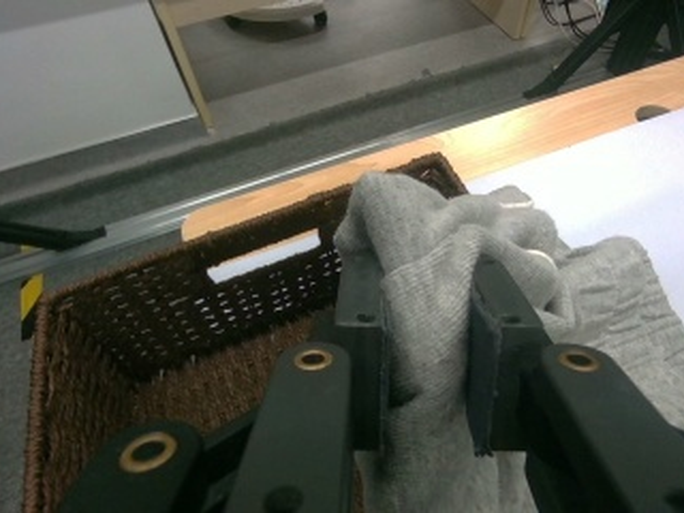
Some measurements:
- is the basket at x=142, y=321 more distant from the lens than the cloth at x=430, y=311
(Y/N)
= Y
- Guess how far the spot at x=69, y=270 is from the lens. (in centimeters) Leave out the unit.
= 125.8
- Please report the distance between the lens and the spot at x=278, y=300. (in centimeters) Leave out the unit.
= 36.0
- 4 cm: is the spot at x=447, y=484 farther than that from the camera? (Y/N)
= Y
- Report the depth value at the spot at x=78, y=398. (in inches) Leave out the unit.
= 10.5
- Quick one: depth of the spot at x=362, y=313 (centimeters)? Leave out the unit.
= 8.4
